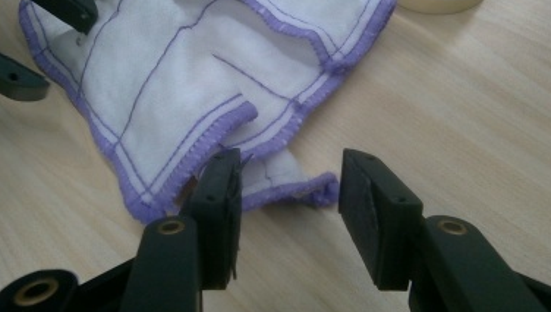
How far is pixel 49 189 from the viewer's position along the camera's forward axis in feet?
0.470

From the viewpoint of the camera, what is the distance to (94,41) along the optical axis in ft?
0.477

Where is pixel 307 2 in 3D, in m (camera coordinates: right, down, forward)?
(0.015, -0.075, 0.154)

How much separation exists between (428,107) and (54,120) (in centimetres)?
18.6

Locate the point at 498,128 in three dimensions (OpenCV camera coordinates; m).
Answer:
(0.100, -0.013, 0.147)

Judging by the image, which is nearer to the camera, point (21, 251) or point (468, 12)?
point (21, 251)

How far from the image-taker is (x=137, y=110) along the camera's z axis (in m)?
0.130

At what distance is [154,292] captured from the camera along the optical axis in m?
0.050

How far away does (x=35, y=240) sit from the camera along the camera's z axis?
0.134 m

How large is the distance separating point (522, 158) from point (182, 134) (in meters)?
0.142

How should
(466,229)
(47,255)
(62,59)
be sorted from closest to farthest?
1. (466,229)
2. (47,255)
3. (62,59)

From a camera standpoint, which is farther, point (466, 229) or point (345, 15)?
point (345, 15)

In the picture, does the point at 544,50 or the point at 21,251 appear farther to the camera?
the point at 544,50

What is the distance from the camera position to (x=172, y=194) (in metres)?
0.097

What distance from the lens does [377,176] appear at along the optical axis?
84mm

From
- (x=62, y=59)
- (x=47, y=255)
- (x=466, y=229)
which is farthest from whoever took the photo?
(x=62, y=59)

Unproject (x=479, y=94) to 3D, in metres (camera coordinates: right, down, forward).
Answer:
(0.097, -0.029, 0.154)

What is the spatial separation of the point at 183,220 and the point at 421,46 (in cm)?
15.4

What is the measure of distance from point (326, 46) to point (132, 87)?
0.088 meters

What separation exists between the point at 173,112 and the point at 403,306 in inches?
4.49

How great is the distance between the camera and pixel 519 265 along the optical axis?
0.408 ft

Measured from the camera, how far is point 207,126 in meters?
0.101

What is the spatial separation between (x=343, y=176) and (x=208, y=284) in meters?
0.052
